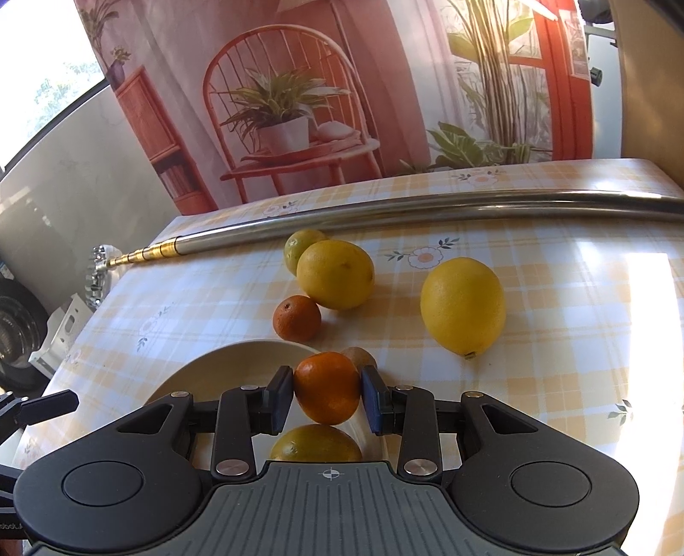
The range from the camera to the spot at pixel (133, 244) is 117.9 centimeters.
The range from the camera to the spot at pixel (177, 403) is 8.0 centimeters.
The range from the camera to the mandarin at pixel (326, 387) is 12.6 centimeters.
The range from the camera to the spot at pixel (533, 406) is 15.0 centimeters.
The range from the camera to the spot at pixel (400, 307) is 24.2 centimeters.
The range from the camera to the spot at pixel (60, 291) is 108.4 centimeters.
